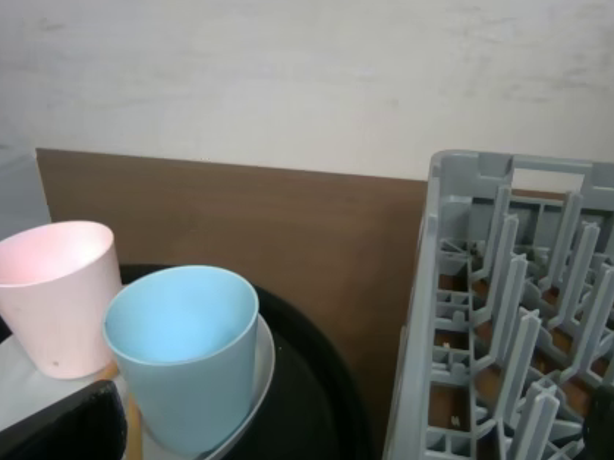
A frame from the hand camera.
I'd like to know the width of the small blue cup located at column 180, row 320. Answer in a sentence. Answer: The small blue cup located at column 180, row 320 is approximately 6.4 centimeters in width.
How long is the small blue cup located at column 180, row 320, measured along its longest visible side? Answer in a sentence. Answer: In real life, the small blue cup located at column 180, row 320 is about 10.0 centimeters long.
